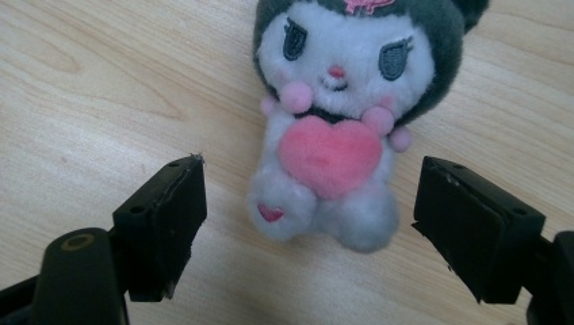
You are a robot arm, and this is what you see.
<question>How far are pixel (122, 72) and the small plush toy at (335, 114) from each other?</question>
<answer>97 mm.</answer>
<question>How far are pixel (190, 138) and pixel (73, 194) from each other?</question>
<answer>58 mm.</answer>
<question>How far are pixel (247, 160) and pixel (146, 191) from each other?</question>
<answer>64 mm.</answer>
<question>How far are pixel (321, 244) and pixel (458, 206) from each other?</question>
<answer>74 mm.</answer>
